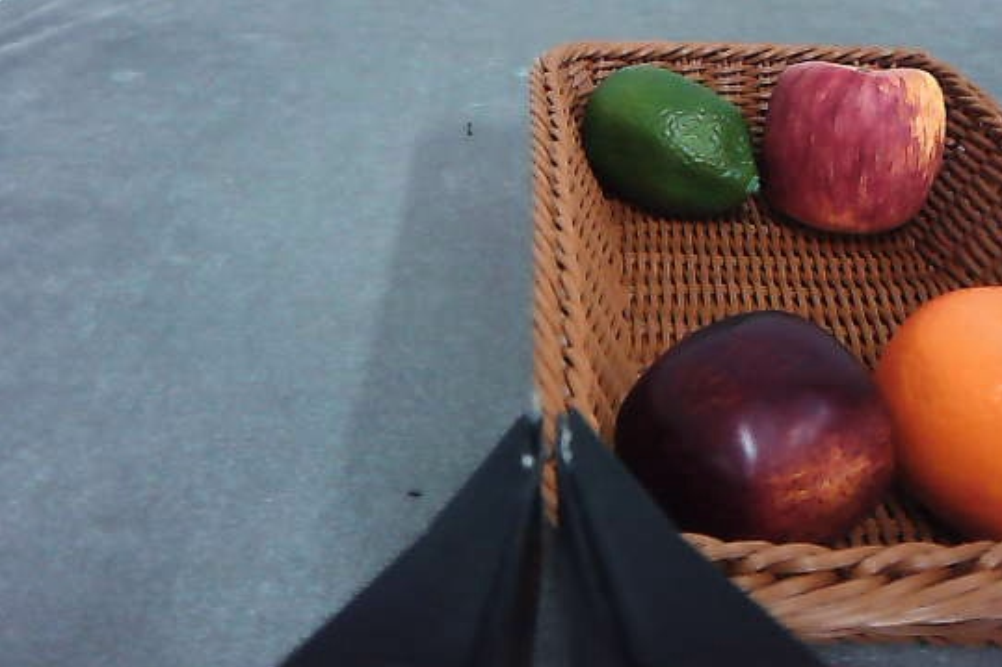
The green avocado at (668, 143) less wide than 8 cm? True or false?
true
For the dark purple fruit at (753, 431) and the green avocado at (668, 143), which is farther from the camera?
the green avocado
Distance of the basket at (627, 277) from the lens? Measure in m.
about 0.334 m
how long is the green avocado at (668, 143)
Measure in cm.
about 8.0 cm
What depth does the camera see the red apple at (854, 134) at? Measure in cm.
about 32.4 cm
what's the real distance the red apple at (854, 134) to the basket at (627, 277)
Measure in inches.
about 4.0 in
